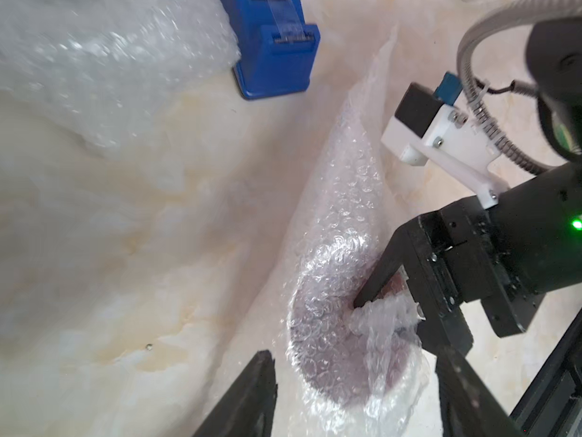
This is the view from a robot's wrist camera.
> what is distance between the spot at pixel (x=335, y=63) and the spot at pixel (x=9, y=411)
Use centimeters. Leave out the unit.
32.1
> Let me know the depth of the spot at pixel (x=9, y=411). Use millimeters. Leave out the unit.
207
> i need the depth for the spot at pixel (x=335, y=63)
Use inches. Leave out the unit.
12.0
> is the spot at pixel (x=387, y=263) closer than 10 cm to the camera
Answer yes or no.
no
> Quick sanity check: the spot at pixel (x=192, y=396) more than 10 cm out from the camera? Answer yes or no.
yes
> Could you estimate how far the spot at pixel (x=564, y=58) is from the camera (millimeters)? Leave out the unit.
87
